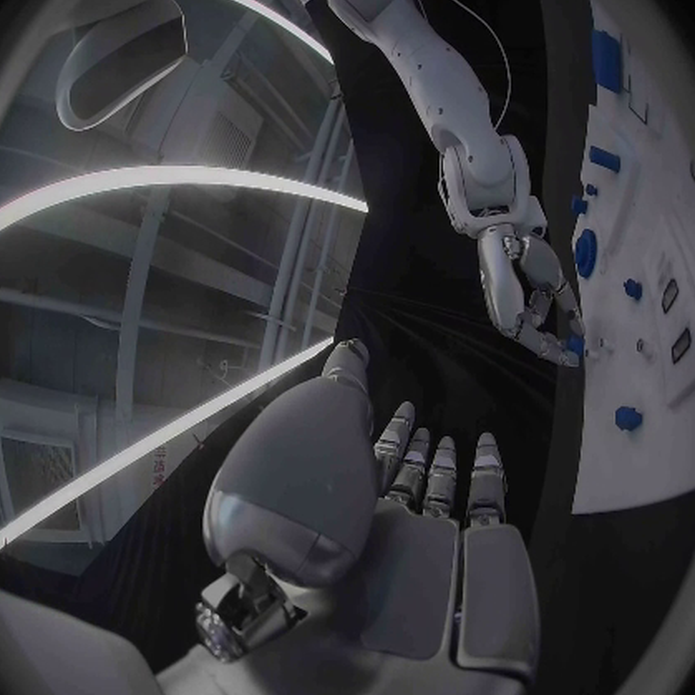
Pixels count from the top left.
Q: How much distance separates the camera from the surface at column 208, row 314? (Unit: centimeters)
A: 203.9 cm from the camera.
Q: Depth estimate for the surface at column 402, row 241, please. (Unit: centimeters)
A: Looks like 143.1 cm.
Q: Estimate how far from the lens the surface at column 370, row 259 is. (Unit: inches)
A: Roughly 62.8 in.
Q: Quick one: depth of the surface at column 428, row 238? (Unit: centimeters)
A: About 129.6 cm from the camera.
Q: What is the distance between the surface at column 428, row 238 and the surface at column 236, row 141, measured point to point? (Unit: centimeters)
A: I get 215.9 cm.
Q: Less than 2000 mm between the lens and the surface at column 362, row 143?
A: yes
